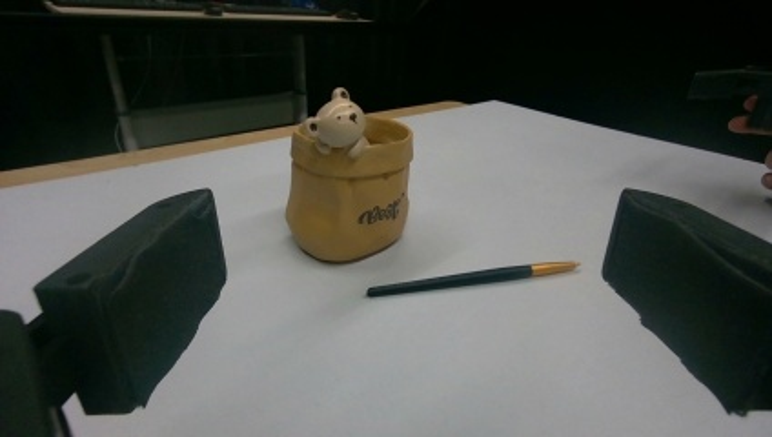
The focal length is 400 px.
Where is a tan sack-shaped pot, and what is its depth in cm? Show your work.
Location: (350, 199)
Edge pixels: (343, 263), (355, 103)
Span in the image = √((355 − 343)² + (263 − 103)²) = 160 px
True span ≈ 10.0 cm
Distance from the camera = focal length × true span / span in the image = 400 × 10.0 / 160 = 25.0 cm
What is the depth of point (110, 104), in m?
1.630
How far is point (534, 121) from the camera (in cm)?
63.2
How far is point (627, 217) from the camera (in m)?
0.081
